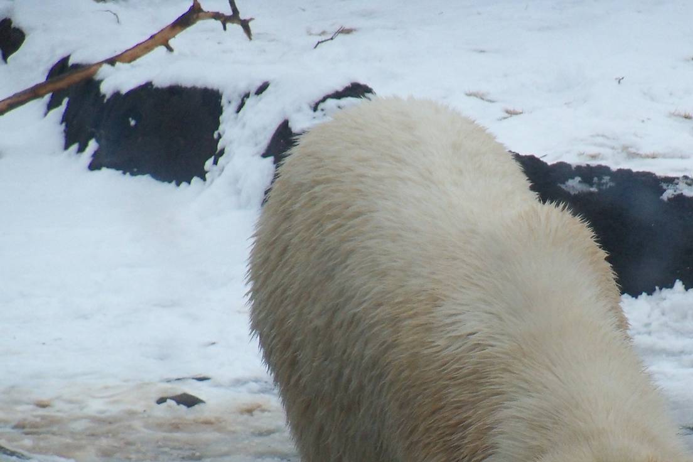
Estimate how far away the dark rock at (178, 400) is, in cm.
1320.0
